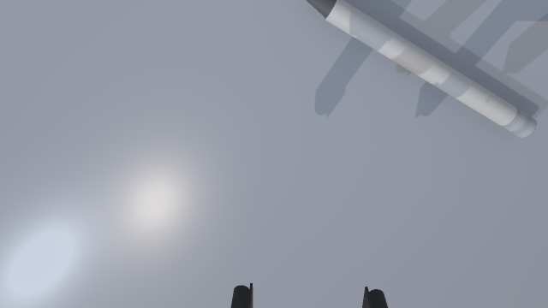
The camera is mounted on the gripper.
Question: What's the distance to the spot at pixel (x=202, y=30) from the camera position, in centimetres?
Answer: 17.1

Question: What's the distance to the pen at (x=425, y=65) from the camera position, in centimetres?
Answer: 16.6

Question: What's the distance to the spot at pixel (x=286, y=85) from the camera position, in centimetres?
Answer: 18.1

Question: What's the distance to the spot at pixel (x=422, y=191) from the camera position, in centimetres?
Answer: 20.3

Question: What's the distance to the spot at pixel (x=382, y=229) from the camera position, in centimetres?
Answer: 21.3

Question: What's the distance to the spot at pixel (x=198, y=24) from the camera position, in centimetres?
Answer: 17.0

